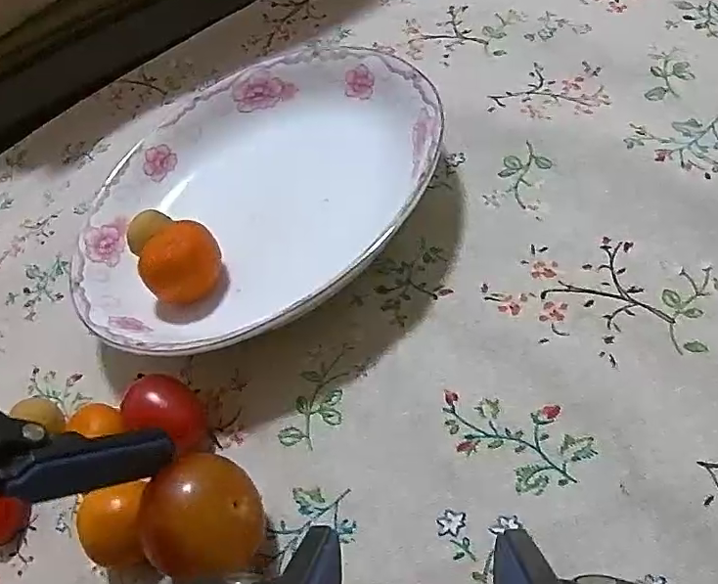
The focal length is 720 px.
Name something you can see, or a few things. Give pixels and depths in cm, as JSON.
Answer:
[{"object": "small tan round fruit", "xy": [145, 227], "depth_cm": 32.7}, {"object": "dimpled orange mandarin", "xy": [181, 261], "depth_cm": 30.3}]

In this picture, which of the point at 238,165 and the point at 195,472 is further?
the point at 238,165

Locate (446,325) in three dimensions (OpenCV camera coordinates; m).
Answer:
(0.032, 0.012, 0.267)

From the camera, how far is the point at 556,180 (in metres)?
0.29

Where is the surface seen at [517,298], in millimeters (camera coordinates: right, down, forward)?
(58, 2, 262)

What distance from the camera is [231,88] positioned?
378mm

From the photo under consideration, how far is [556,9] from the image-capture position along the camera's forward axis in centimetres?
36.8

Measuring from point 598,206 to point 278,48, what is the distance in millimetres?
260

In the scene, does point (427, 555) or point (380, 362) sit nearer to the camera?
point (427, 555)

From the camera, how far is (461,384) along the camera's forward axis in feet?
0.81

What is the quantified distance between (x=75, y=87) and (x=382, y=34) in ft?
0.77

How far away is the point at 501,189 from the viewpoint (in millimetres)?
300

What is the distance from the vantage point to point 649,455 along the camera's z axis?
0.21 m

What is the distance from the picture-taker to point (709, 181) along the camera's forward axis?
0.820 ft

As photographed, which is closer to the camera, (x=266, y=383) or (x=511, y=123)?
(x=266, y=383)

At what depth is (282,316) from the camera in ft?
0.83

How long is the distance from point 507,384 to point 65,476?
0.14 metres

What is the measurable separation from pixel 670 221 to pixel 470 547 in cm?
14.1
